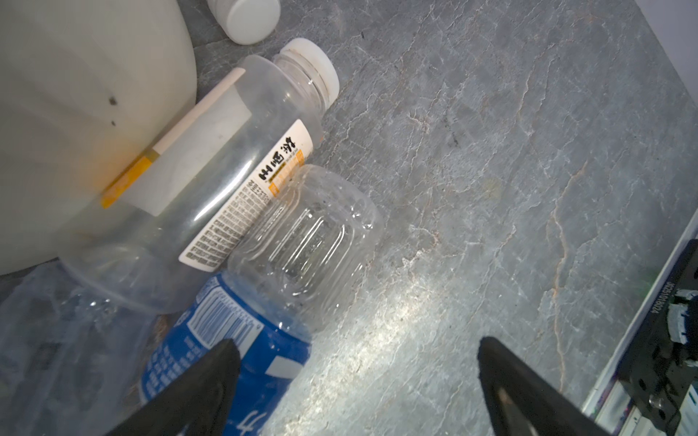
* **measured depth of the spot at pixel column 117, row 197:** 10cm
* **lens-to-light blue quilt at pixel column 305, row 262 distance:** not found
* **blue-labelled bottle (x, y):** column 242, row 324
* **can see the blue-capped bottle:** no
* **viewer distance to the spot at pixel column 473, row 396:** 19cm
